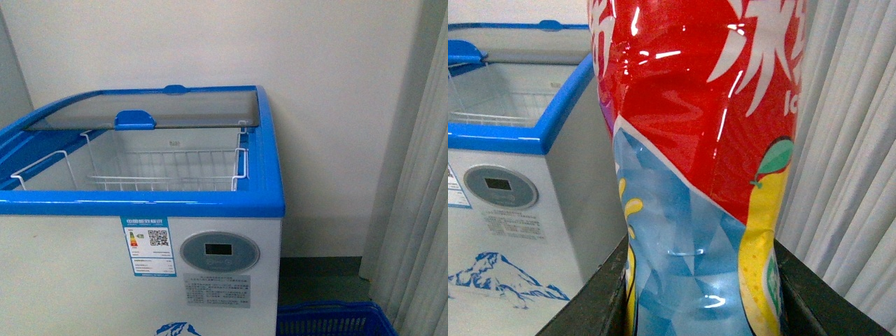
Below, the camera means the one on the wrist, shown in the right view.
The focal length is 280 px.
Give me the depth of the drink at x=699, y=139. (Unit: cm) 6
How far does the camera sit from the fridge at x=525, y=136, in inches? 13
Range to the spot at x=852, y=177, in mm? 389
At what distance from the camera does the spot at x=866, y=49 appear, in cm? 37
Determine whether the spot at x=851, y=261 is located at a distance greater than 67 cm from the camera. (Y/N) N.
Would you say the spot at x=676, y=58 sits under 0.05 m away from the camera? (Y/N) N.
